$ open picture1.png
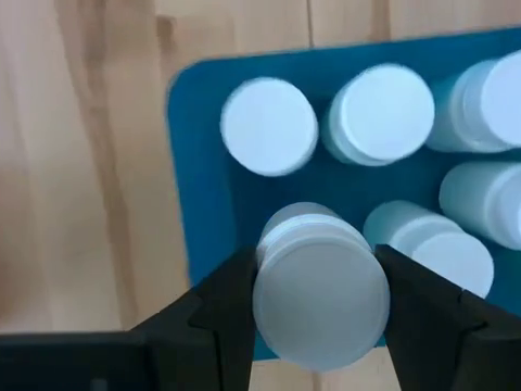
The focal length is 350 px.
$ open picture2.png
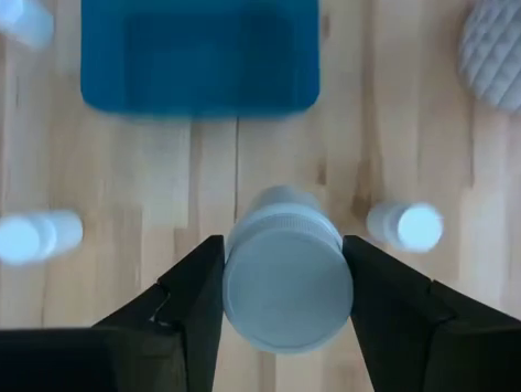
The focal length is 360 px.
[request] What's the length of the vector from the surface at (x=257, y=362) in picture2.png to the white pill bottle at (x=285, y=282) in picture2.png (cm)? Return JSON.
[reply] {"value_cm": 28.9}
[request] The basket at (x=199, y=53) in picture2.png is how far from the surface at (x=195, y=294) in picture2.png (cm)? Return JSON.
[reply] {"value_cm": 31.8}
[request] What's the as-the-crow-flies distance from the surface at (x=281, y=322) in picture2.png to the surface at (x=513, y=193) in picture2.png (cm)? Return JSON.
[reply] {"value_cm": 35.7}
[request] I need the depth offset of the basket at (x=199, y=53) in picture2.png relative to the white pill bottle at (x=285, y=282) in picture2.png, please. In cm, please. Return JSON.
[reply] {"value_cm": 25.0}
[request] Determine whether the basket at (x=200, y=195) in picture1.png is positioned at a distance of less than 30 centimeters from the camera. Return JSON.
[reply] {"value": true}
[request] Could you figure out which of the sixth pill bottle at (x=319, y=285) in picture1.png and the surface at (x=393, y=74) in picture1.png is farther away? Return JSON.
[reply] {"value": "surface at (x=393, y=74) in picture1.png"}
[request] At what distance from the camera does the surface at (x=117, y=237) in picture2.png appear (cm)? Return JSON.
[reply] {"value_cm": 34.3}
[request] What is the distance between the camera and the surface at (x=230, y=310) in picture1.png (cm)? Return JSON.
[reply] {"value_cm": 7.1}
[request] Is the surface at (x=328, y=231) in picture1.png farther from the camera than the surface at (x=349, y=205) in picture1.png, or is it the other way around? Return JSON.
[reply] {"value": "surface at (x=349, y=205) in picture1.png"}
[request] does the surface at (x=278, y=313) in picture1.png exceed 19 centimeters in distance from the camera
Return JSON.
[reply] {"value": false}
